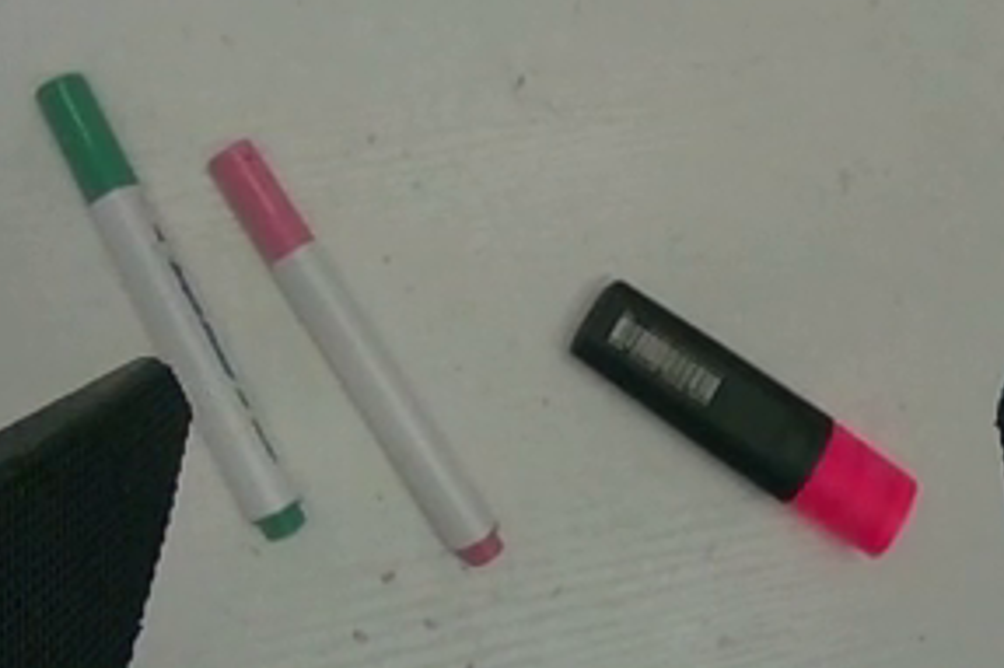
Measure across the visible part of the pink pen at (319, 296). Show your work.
Physical size ≈ 12.2 cm
Edges: (225, 148), (488, 561)
Size in pixels = √((488 - 225)² + (561 - 148)²) = 490 px
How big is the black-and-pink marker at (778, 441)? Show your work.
Physical size ≈ 10.6 cm
Edges: (589, 315), (901, 523)
Size in pixels = √((901 - 589)² + (523 - 315)²) = 375 px
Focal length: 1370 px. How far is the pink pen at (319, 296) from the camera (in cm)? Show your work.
Distance from the camera = focal length × physical size / size in pixels = 1370 × 12.2 / 490 = 34.1 cm
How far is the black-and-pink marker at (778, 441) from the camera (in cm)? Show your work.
Distance from the camera = focal length × physical size / size in pixels = 1370 × 10.6 / 375 = 38.7 cm
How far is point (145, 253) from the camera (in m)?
0.32
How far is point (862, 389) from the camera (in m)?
0.40
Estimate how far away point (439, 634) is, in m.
0.35
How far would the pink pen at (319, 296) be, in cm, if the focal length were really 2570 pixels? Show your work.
Distance from the camera = focal length × physical size / size in pixels = 2570 × 12.2 / 490 = 64.0 cm
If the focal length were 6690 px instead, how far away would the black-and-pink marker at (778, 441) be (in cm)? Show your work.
Distance from the camera = focal length × physical size / size in pixels = 6690 × 10.6 / 375 = 189.1 cm
